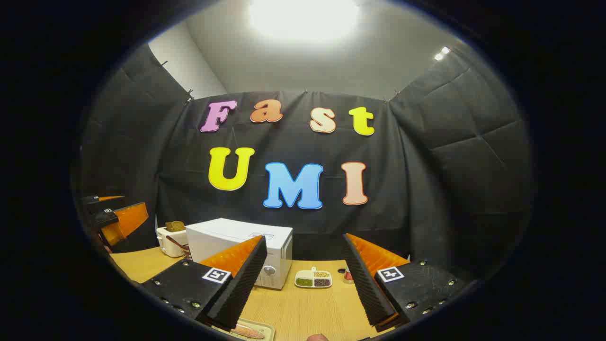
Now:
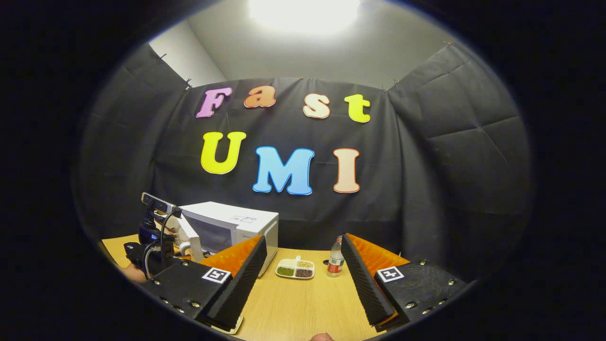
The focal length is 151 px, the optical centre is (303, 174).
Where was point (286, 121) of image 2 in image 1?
[293, 135]
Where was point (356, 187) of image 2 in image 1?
[364, 199]
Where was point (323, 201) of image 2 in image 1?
[333, 214]
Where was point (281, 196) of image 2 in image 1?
[293, 211]
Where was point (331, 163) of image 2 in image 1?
[339, 177]
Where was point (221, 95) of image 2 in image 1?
[226, 109]
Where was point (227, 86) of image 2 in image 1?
[231, 99]
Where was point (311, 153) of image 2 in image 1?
[320, 168]
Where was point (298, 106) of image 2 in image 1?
[304, 120]
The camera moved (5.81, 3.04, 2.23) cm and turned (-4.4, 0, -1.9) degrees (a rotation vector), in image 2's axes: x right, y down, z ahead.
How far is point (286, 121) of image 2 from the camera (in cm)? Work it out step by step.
Match in image 1: (293, 135)
Lens distortion: too large to triangulate
Estimated depth ≈ 91.8 cm
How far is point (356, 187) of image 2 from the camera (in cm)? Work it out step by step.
Match in image 1: (364, 199)
Lens distortion: small
Corrected for the turn = (364, 199) rotated by (4.4, 0, 1.9) degrees = (363, 189)
Shift in x = 363 - 356 = 7 px, too small to triangulate
Estimated depth ≈ 84.6 cm
